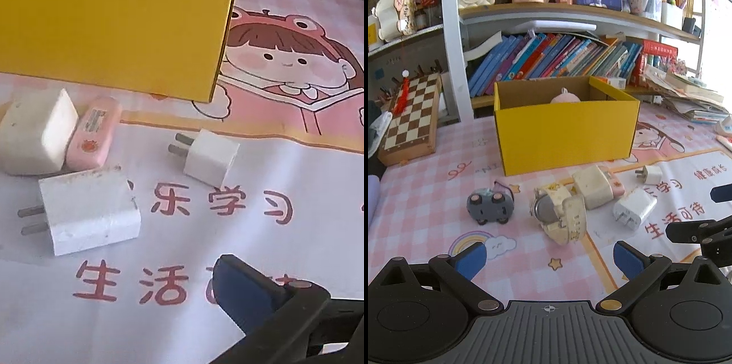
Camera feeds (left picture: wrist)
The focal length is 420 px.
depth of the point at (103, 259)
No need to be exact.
It's about 24 cm away.

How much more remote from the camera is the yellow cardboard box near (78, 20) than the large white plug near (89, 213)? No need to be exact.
The yellow cardboard box near (78, 20) is 6 cm farther back.

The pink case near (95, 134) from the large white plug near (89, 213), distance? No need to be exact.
Somewhere around 7 cm.

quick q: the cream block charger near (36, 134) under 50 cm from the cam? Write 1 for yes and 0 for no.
1

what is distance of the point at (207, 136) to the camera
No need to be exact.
Somewhere near 28 cm.

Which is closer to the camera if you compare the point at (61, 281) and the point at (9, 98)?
The point at (61, 281), by the look of it.

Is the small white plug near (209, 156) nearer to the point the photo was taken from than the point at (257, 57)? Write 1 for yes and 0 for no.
1

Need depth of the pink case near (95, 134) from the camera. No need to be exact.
28 cm or so.

